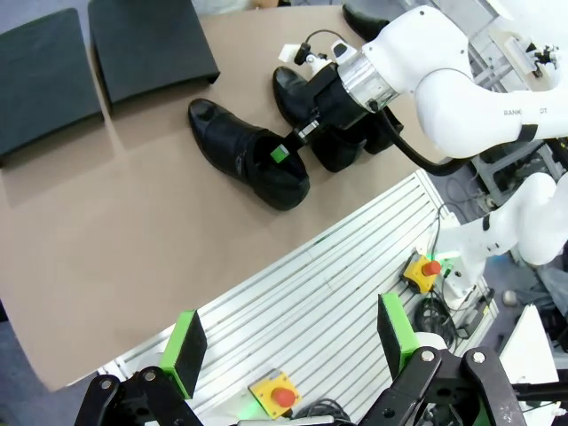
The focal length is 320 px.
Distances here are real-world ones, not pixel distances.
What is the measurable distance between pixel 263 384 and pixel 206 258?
0.279m

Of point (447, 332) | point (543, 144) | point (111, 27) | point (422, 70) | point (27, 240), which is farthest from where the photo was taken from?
point (543, 144)

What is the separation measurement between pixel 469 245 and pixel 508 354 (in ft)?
1.406

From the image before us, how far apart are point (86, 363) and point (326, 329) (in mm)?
508

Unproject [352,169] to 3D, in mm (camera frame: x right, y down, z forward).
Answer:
(150, -108, 697)

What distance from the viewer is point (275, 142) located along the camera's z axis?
537mm

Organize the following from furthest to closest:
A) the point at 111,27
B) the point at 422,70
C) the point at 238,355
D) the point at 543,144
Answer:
1. the point at 543,144
2. the point at 238,355
3. the point at 111,27
4. the point at 422,70

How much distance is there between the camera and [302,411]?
0.624 metres

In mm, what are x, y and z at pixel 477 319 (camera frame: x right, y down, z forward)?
(608, 321, 856)

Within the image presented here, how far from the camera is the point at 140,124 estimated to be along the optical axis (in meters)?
0.540

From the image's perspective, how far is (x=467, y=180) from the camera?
2389mm

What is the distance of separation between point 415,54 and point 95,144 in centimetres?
52.8

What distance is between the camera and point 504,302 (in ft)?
6.911

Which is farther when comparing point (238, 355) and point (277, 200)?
point (238, 355)

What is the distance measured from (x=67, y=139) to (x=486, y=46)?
4.010 m

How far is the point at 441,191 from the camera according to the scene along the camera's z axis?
2.204m

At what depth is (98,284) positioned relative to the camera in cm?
43.8

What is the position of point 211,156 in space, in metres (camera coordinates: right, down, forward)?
(-0.129, -0.108, 0.554)

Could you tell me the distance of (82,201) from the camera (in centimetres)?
46.3

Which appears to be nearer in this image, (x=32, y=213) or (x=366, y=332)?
(x=32, y=213)

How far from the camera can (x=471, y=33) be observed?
9.523 ft

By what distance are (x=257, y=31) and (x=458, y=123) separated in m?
0.600

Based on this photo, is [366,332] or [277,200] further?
[366,332]
